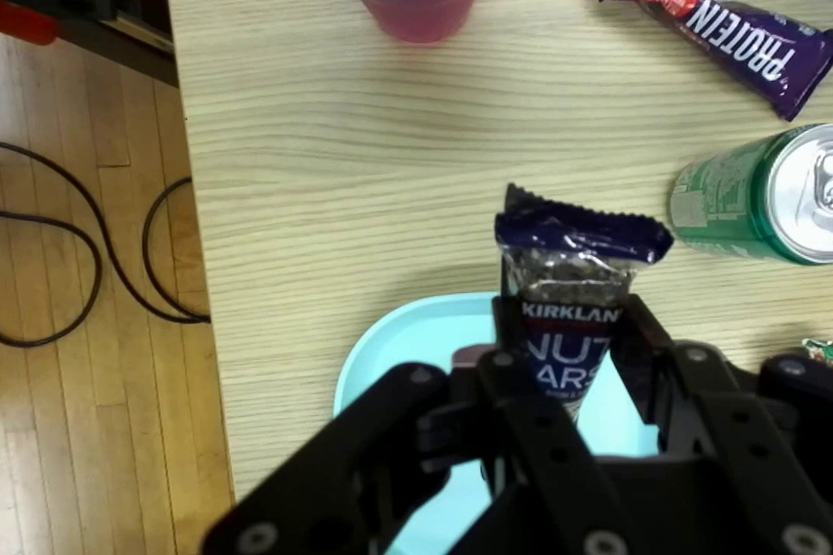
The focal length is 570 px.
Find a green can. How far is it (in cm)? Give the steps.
Location: (784, 192)
Edges: (773, 135), (800, 264)
Apparent size = √((800 − 773)² + (264 − 135)²) = 132 px
Actual size ≈ 5.2 cm
Distance from the camera = focal length × actual size / apparent size = 570 × 5.2 / 132 = 22.5 cm
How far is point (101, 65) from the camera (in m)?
1.050
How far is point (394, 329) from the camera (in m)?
0.310
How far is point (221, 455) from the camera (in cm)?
115.3
